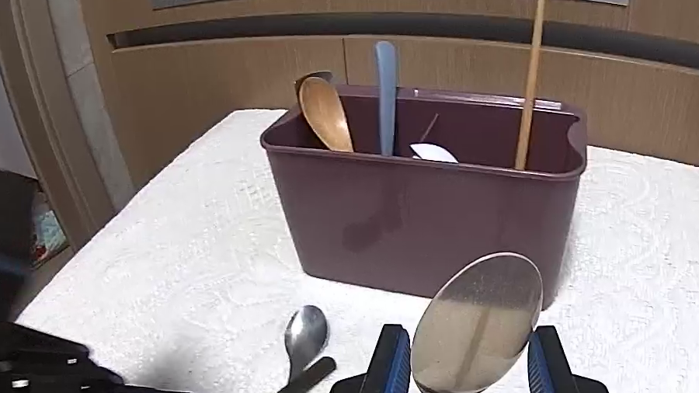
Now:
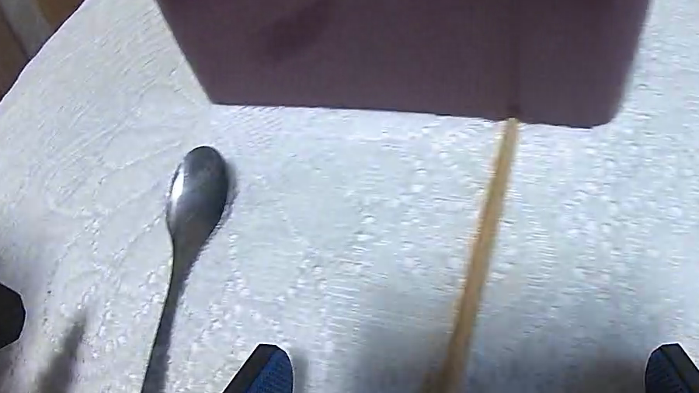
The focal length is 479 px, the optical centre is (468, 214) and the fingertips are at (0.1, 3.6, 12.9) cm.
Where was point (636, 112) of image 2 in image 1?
[563, 303]
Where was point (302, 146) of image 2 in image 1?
[368, 312]
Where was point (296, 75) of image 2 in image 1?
[367, 269]
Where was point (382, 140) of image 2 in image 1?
[414, 312]
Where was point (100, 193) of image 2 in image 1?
[228, 318]
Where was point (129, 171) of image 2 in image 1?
[250, 308]
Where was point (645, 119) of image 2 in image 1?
[567, 308]
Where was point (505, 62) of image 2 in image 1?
[485, 274]
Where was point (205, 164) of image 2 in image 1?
[313, 315]
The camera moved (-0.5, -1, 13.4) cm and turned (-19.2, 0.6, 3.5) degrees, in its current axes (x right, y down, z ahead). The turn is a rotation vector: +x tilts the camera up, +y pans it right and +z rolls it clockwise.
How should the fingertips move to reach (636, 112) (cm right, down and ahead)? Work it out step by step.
In image 1: (563, 303)
Lens distortion: too large to triangulate
Estimated depth: about 17.1 cm
Right of the camera: about 6.4 cm
Down from the camera: about -3.9 cm
From the fingertips = (right, down, depth) - fingertips = (6.4, -3.9, 17.1) - (0.1, 3.6, 12.9) = (6.3, -7.5, 4.2) cm
Would the fingertips close on that exact spot? no
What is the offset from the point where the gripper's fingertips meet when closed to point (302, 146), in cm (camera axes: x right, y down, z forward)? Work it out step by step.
In image 1: (368, 312)
Lens distortion: too large to triangulate
Estimated depth: about 16.7 cm
Right of the camera: about -6.1 cm
Down from the camera: about -2.5 cm
From the fingertips = (right, down, depth) - fingertips = (-6.1, -2.5, 16.7) - (0.1, 3.6, 12.9) = (-6.2, -6.1, 3.8) cm
Would the fingertips close on that exact spot? no
